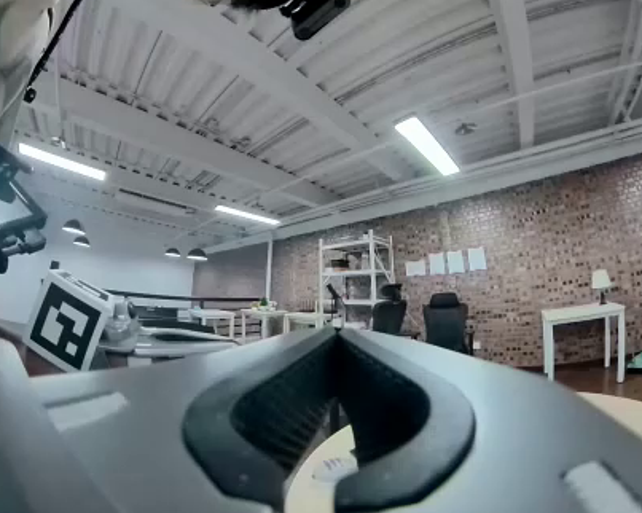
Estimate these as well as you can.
Give me the depth of the spot at 271,169.
Around 10.7 ft.
Is it the spot at 536,144 or the spot at 496,48 that's closer to the camera?
The spot at 496,48.
what is distance of the spot at 351,34 to the camera
Around 4.1 ft.
Does the spot at 508,182 fall at a range of less than 3.2 ft from the camera? Answer yes or no.
No.
